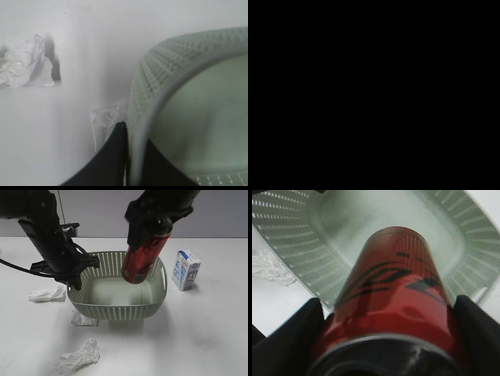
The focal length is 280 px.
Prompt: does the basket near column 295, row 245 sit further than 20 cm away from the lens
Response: yes

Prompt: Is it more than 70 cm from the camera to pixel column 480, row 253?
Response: no

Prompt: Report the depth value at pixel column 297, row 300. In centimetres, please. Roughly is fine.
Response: 37 cm

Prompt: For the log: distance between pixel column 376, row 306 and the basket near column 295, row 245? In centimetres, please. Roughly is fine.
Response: 25 cm

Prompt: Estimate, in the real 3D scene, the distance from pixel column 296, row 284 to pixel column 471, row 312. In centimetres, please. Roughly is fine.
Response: 30 cm

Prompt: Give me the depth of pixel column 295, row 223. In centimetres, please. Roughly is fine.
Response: 32 cm

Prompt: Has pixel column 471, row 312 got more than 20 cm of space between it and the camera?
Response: no

